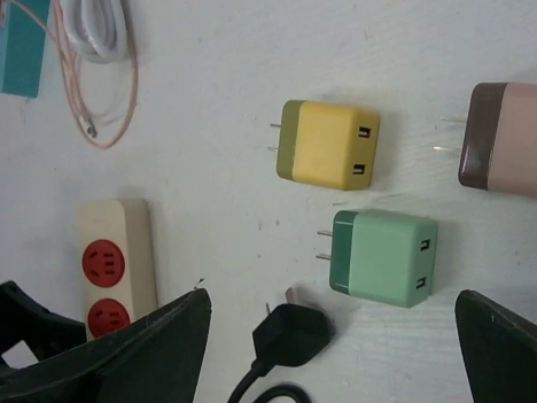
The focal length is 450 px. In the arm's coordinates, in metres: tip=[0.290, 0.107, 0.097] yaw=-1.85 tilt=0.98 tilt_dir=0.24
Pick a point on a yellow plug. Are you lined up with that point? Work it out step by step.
Yellow plug: at (328, 141)
Spot straight below the gripper: (423, 278)
Error right in the picture ≈ -0.044 m
Error up in the picture ≈ 0.064 m
Picture right, in the arm's axes = (cos(yaw), sin(yaw)) = (cos(-1.85), sin(-1.85)) = (-0.276, -0.961)
Picture up, in the arm's axes = (-sin(yaw), cos(yaw)) = (0.961, -0.276)
Move = error right · picture right + error up · picture up = -0.044 · (-0.276, -0.961) + 0.064 · (0.961, -0.276) = (0.074, 0.025) m
New position = tip + move = (0.290, 0.107) + (0.074, 0.025) = (0.364, 0.132) m
Length of the move = √(0.074² + 0.025²) = 0.078 m
Lined up (within 0.02 m)? 0.078 ≥ 0.02, so no
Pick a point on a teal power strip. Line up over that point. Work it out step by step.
Teal power strip: at (14, 44)
Spot straight below the gripper: (423, 278)
Error right in the picture ≈ -0.404 m
Error up in the picture ≈ 0.189 m
Picture right, in the arm's axes = (cos(yaw), sin(yaw)) = (cos(-1.85), sin(-1.85)) = (-0.276, -0.961)
Picture up, in the arm's axes = (-sin(yaw), cos(yaw)) = (0.961, -0.276)
Move = error right · picture right + error up · picture up = -0.404 · (-0.276, -0.961) + 0.189 · (0.961, -0.276) = (0.293, 0.336) m
New position = tip + move = (0.290, 0.107) + (0.293, 0.336) = (0.583, 0.443) m
Length of the move = √(0.293² + 0.336²) = 0.446 m
Lined up to begin with (within 0.02 m)? 0.446 ≥ 0.02, so no
